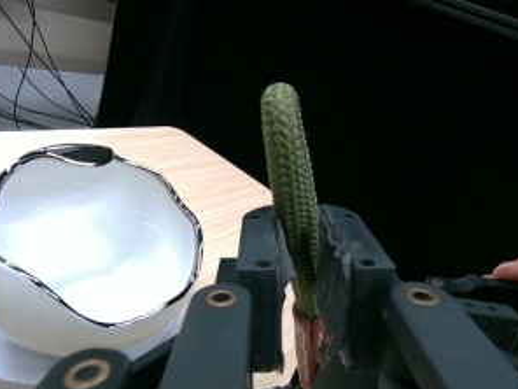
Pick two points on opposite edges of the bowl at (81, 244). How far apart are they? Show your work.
Real size ~ 12.7 cm
Edge pixels: (33, 347), (126, 160)
Size in the image = sqrt((126 - 33)**2 + (347 - 160)**2) = 209 px
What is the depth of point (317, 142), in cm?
108.3
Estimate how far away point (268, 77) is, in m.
1.139
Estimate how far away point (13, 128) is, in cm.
160.1
